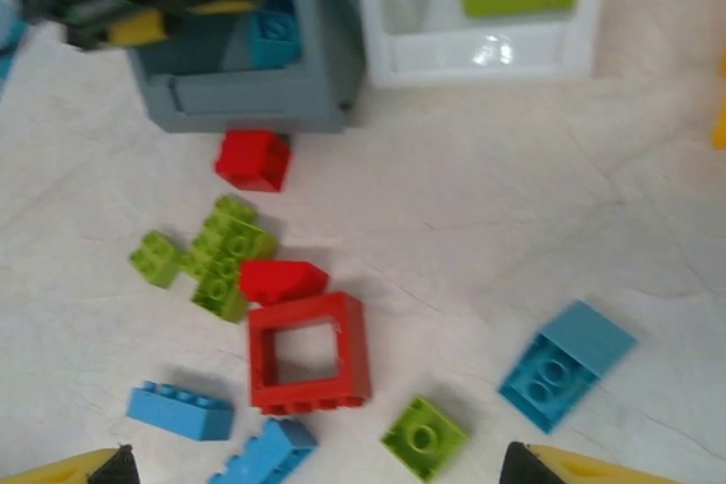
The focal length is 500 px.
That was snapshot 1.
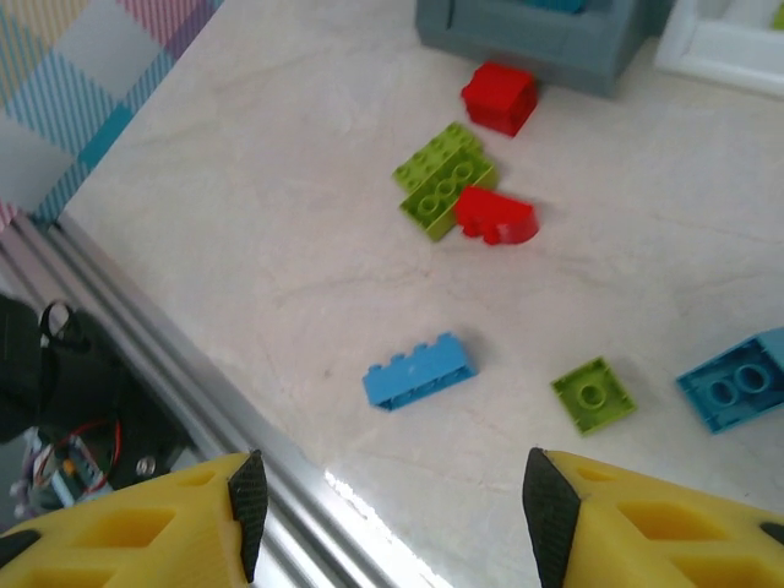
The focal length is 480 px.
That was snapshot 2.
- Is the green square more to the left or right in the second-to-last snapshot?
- left
